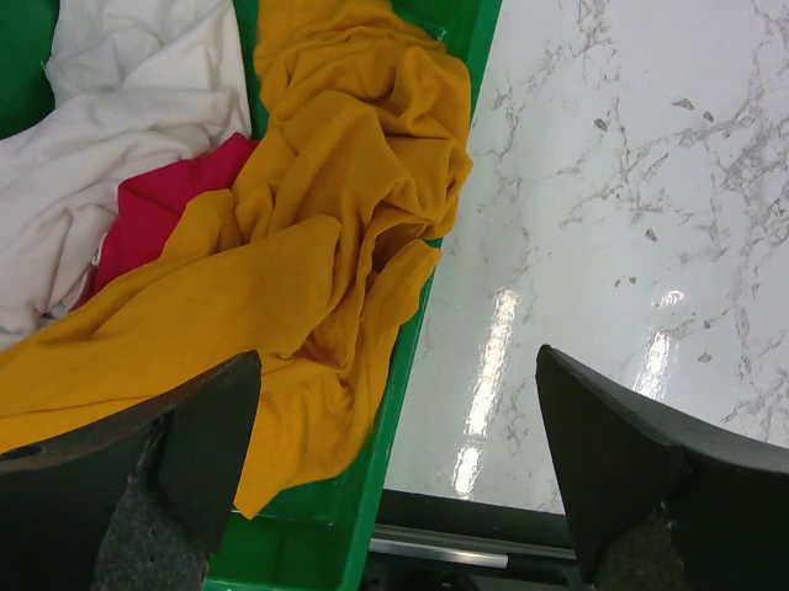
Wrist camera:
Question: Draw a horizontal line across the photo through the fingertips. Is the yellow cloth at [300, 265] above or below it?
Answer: In the photo, the yellow cloth at [300, 265] is above the fingertips.

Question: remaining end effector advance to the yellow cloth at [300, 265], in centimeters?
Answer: The yellow cloth at [300, 265] is 6.7 cm ahead.

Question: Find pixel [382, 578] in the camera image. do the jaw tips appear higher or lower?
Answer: In the camera image, the jaw tips appear higher than pixel [382, 578].

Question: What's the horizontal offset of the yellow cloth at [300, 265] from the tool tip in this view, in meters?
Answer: Roughly 0.043 m to the left for the yellow cloth at [300, 265].

